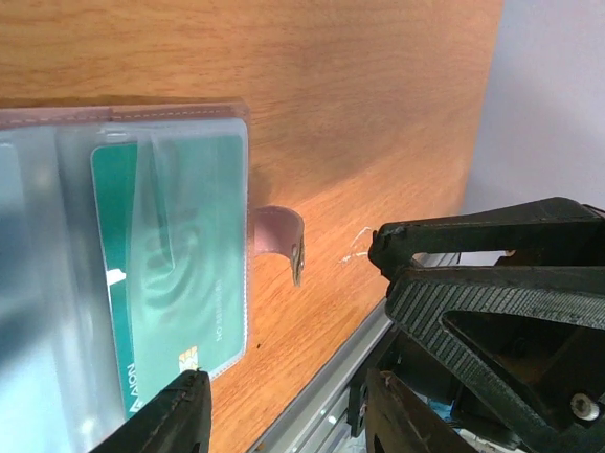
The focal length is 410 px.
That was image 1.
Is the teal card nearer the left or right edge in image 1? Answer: left
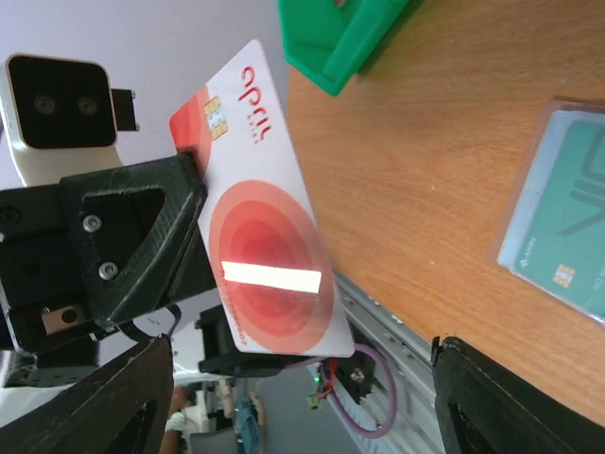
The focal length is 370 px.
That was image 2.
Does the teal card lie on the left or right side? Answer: right
